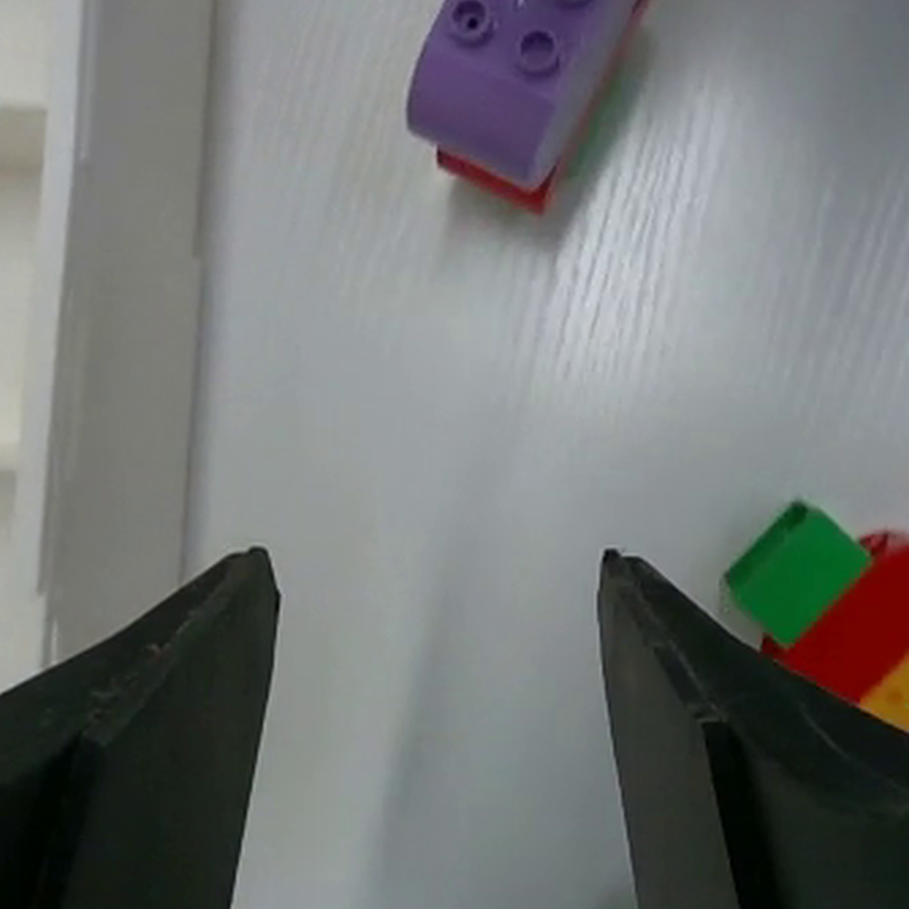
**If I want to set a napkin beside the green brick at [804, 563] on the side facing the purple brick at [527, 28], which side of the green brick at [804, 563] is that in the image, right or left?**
left

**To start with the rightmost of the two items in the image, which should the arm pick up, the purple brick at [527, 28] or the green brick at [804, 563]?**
the green brick

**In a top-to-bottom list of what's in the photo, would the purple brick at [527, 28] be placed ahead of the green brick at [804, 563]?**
yes

